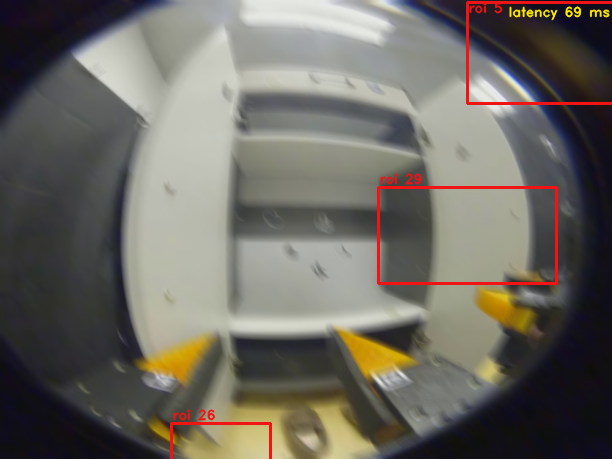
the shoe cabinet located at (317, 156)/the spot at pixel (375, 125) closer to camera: the shoe cabinet located at (317, 156)
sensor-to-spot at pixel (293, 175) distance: 63 cm
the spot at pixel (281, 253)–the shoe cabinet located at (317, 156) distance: 34 cm
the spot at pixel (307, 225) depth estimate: 63 cm
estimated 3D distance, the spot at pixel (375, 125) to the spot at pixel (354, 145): 25 cm
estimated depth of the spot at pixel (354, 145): 44 cm
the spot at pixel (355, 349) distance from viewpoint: 11 cm
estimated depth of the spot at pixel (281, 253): 61 cm
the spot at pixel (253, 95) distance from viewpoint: 42 cm
